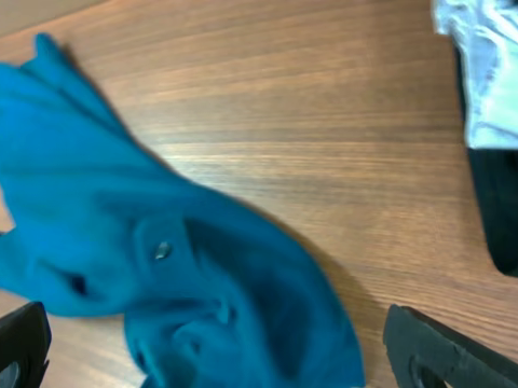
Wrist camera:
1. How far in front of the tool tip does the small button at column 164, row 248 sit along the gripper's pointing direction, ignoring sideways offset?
10.8 cm.
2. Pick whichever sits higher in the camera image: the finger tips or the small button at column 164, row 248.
The small button at column 164, row 248.
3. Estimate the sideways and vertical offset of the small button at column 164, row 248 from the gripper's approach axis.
3.7 cm to the left, then 4.8 cm down.
